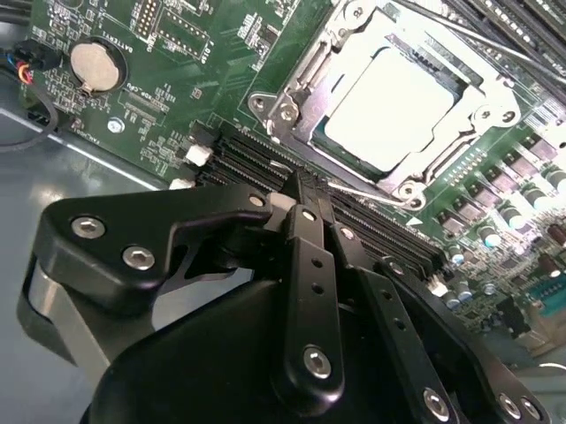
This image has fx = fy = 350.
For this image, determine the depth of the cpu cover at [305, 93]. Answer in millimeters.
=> ~146 millimeters
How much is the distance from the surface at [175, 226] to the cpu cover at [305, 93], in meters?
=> ~0.089 meters
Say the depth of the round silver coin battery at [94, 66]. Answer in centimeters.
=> ~14.5 centimeters
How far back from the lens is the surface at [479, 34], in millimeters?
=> ~133 millimeters
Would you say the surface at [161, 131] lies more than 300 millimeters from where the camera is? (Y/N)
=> N
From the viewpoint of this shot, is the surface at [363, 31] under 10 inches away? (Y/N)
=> Y
